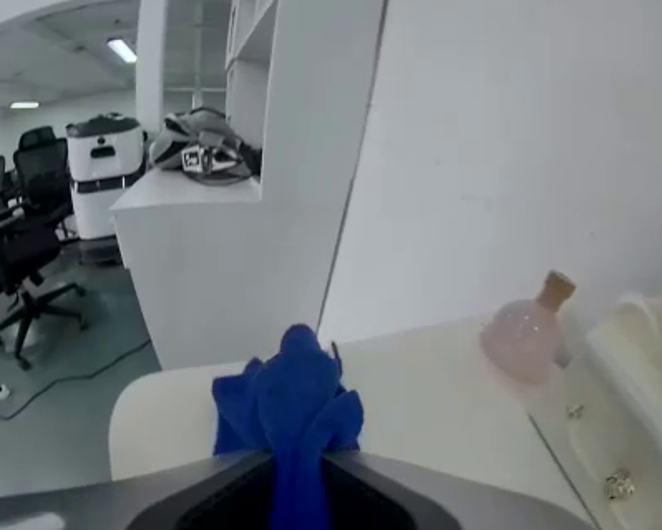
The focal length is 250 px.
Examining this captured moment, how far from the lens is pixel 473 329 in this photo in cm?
27.4

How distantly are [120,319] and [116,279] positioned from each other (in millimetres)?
478

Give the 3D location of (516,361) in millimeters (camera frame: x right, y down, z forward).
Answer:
(186, 84, 209)

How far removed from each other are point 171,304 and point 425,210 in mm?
678

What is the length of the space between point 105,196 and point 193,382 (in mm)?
1984

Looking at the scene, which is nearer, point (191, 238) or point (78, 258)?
point (191, 238)

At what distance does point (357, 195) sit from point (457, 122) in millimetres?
321

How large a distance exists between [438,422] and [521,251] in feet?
0.962

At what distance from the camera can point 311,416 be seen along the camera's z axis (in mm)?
94

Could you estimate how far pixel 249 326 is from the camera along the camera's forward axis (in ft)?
2.548

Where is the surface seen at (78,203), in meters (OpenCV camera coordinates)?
(-1.712, -0.542, 1.283)

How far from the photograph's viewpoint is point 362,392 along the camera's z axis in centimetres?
16.7

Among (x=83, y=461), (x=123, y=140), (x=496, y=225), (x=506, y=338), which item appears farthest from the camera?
(x=123, y=140)

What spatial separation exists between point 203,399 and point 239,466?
0.080 metres

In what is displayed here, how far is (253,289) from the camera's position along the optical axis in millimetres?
720

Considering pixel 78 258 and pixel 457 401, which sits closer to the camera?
pixel 457 401

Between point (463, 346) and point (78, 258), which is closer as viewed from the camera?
point (463, 346)

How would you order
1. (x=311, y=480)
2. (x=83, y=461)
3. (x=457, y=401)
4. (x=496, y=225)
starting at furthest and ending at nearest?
(x=83, y=461), (x=496, y=225), (x=457, y=401), (x=311, y=480)

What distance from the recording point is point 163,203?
1.694 ft

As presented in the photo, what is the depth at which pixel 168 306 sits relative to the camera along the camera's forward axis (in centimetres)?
61.9

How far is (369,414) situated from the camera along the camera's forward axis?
15.1cm

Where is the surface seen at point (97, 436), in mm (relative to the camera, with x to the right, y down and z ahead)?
(-854, 579, 536)

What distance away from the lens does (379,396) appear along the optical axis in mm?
167
